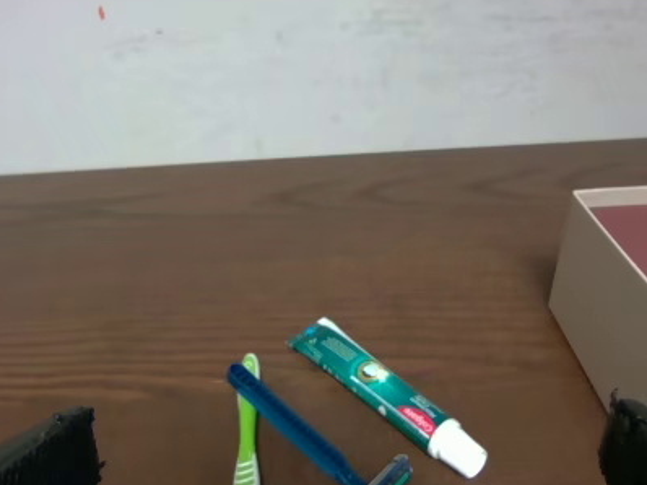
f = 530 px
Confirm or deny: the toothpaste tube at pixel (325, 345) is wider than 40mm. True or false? False
